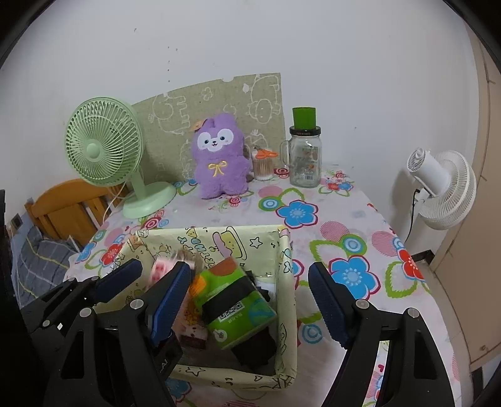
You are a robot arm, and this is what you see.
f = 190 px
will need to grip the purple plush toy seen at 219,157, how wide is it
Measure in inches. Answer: 4.9 inches
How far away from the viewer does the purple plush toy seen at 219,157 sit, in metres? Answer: I'd say 0.426 metres.
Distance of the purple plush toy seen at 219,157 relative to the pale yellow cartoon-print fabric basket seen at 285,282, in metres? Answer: It comes to 0.351 metres.
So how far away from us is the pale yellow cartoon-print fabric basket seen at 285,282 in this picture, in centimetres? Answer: Estimated at 14.4 centimetres.
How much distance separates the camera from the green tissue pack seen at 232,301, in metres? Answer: It's 0.145 metres away.
